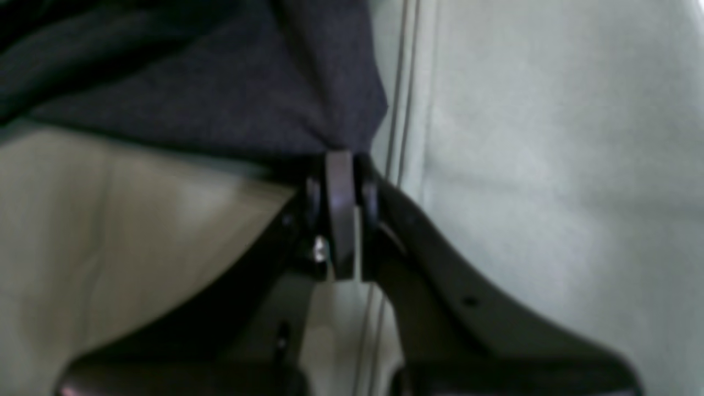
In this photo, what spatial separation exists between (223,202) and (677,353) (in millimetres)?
214

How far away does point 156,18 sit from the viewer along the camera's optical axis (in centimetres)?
14.6

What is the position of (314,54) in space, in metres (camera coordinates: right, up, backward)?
(-0.017, 0.065, -0.136)

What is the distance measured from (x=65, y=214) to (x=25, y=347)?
65mm

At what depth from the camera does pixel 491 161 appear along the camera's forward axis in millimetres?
145

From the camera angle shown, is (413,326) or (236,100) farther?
(236,100)

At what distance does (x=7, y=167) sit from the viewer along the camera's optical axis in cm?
15.2

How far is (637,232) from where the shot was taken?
0.137 metres

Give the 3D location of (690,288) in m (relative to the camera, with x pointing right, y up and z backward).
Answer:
(0.150, -0.040, -0.131)

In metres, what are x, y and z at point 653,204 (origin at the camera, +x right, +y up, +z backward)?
(0.140, -0.003, -0.138)

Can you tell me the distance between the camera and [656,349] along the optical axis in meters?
0.129

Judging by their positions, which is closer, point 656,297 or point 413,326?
point 413,326

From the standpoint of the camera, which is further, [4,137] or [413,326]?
[4,137]

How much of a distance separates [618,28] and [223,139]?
20.5 cm

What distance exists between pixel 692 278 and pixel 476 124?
0.117m

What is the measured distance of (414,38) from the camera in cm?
15.7

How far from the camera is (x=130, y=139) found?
145 mm

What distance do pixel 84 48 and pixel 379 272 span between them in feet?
0.571

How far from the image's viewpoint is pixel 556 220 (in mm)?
140

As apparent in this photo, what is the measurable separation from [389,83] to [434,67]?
0.082 ft

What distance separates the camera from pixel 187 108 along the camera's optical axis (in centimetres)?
14.3
